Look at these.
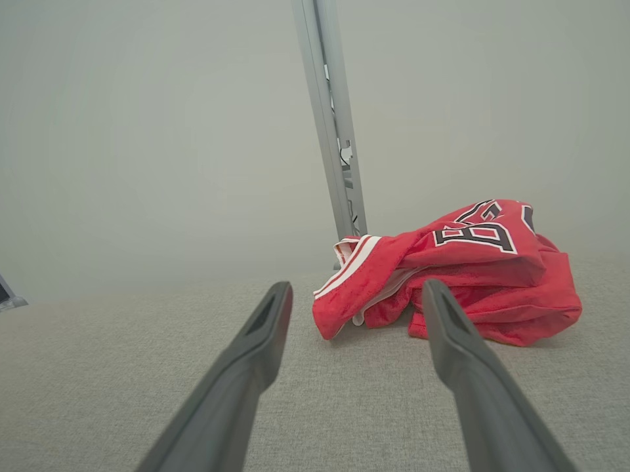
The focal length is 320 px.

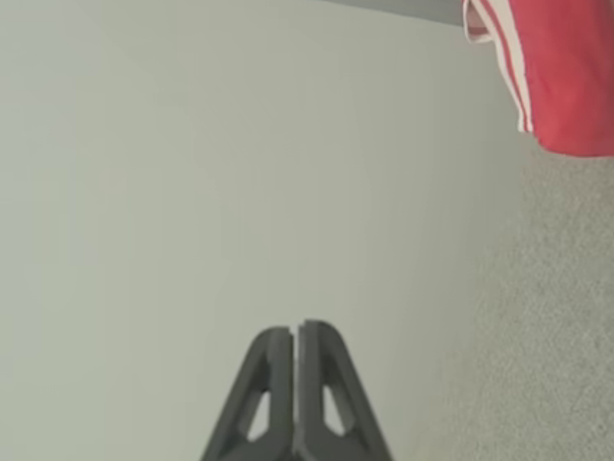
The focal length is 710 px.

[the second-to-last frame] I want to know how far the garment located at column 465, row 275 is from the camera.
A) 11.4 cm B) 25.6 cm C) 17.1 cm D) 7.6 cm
B) 25.6 cm

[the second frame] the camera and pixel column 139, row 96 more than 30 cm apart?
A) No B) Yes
B) Yes

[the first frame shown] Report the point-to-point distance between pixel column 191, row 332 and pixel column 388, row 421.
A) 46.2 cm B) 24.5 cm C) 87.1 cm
B) 24.5 cm

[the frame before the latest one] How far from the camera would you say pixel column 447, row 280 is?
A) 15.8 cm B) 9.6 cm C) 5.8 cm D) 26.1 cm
D) 26.1 cm

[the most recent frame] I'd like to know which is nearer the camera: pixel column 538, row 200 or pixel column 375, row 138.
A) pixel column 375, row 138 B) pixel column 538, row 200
B) pixel column 538, row 200

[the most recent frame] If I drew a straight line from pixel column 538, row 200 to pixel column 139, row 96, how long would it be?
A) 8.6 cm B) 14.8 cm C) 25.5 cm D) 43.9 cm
D) 43.9 cm

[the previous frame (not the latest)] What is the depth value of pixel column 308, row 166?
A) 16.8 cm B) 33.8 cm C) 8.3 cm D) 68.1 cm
D) 68.1 cm

